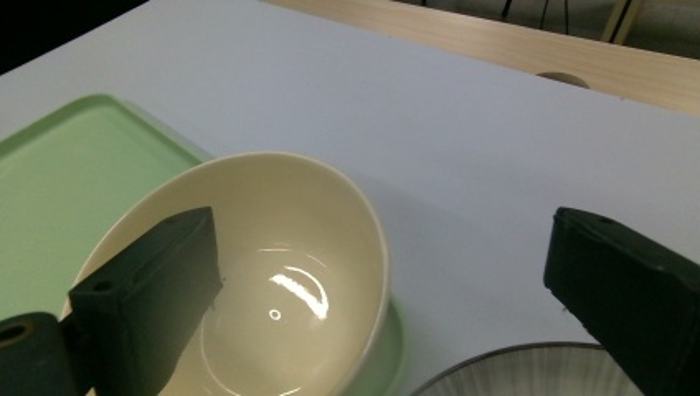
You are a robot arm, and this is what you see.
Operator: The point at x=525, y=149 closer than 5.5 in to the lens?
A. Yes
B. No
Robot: B
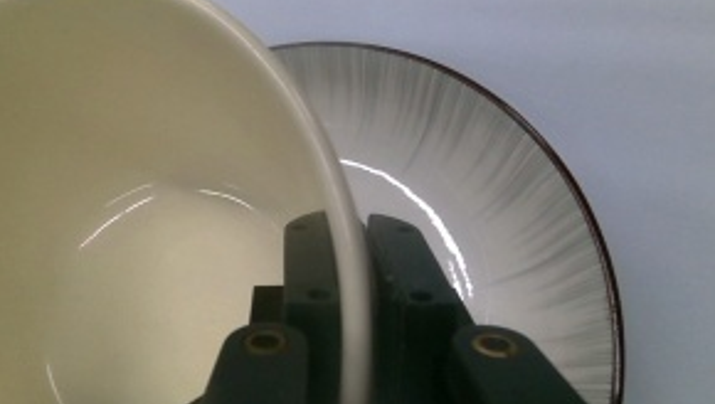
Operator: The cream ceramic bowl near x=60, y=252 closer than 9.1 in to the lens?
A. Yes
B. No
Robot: A
